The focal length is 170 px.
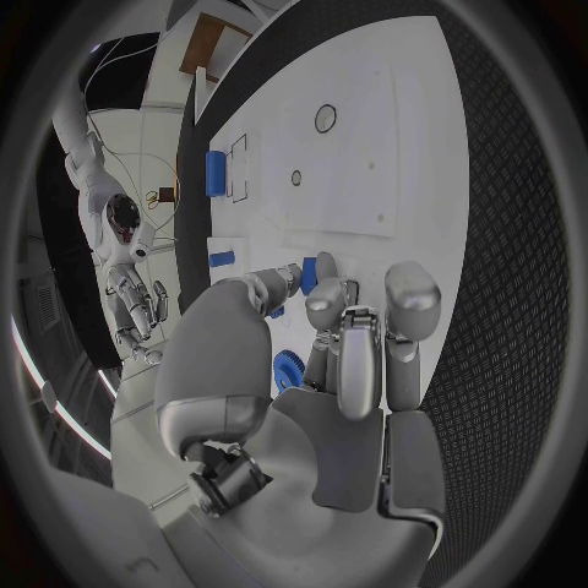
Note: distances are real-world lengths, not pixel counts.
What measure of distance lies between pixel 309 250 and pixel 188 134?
68.4cm

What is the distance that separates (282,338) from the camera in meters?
0.211

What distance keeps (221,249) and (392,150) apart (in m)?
0.279

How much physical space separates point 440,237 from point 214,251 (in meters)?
0.334

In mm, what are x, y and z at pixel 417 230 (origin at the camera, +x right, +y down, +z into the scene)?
(80, -35, 90)

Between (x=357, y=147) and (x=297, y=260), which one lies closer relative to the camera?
(x=357, y=147)

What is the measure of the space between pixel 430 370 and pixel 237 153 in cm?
31.3

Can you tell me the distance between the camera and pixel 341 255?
13.2 centimetres

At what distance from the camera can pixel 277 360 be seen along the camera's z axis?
0.212 meters

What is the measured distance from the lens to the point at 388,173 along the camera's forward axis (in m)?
0.093

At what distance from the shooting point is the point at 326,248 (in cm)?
14.0

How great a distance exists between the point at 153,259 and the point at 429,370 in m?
1.531

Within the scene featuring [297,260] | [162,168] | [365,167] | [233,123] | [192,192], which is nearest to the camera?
[365,167]

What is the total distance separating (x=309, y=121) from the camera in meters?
0.124

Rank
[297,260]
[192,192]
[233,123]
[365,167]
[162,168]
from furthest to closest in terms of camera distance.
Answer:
[162,168]
[192,192]
[233,123]
[297,260]
[365,167]

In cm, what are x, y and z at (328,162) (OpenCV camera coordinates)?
(2.8, -9.0, 12.2)

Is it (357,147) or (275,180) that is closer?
(357,147)

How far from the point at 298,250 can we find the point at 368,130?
0.106 meters

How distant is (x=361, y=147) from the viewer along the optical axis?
10.1 cm

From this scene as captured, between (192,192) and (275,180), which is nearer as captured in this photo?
(275,180)

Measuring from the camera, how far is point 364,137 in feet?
0.319

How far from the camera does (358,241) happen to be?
0.120 metres

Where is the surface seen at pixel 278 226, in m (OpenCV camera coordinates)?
(-0.019, -0.061, 0.175)
